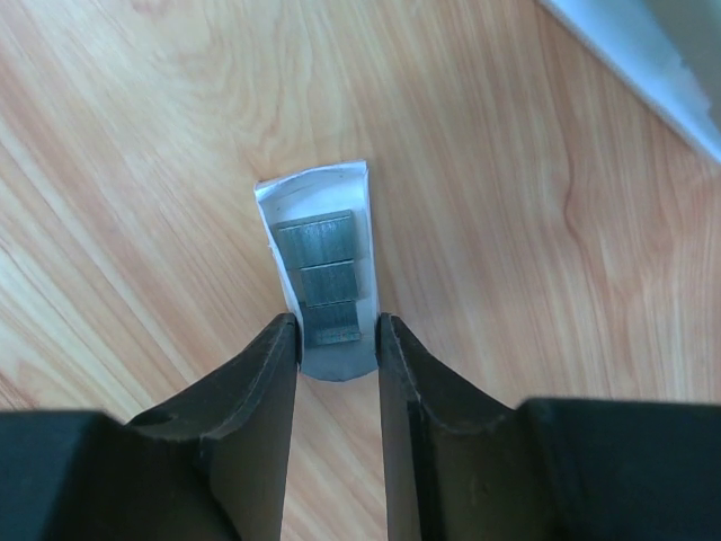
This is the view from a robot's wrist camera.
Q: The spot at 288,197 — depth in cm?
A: Looks like 12.0 cm.
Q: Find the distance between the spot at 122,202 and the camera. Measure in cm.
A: The camera is 12.7 cm from the spot at 122,202.
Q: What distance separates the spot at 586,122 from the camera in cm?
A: Its depth is about 13.8 cm.
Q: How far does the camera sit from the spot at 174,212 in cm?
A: Somewhere near 13.0 cm.
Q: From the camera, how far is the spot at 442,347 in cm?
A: 16.5 cm, roughly.
